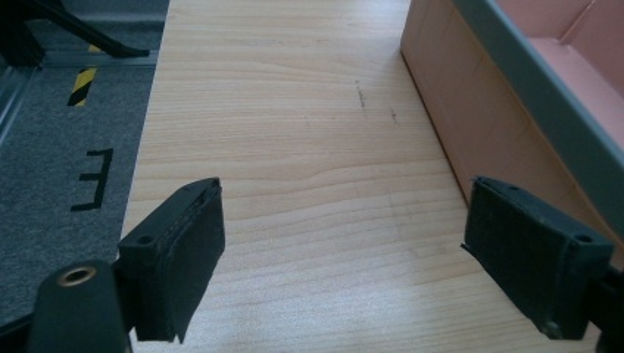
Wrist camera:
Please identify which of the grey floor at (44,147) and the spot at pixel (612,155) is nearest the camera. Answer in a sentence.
Comparing the grey floor at (44,147) and the spot at pixel (612,155), the smaller distance from the camera belongs to the spot at pixel (612,155).
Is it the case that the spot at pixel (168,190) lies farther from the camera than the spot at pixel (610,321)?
Yes
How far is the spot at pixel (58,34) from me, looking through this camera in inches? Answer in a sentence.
The z-distance from the camera to the spot at pixel (58,34) is 45.3 inches.
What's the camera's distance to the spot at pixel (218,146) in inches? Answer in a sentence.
Relative to the camera, the spot at pixel (218,146) sits at a depth of 7.8 inches.
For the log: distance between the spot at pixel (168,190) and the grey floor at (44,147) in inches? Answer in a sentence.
Measured in 3D, the distance from the spot at pixel (168,190) to the grey floor at (44,147) is 38.7 inches.
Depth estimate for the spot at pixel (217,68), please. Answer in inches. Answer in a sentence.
The camera depth at the spot at pixel (217,68) is 9.5 inches.
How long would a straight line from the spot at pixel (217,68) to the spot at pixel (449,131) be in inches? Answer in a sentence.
The spot at pixel (449,131) lies at a distance from the spot at pixel (217,68) of about 6.8 inches.
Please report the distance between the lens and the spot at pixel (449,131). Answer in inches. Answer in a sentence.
The spot at pixel (449,131) is at a depth of 8.0 inches.
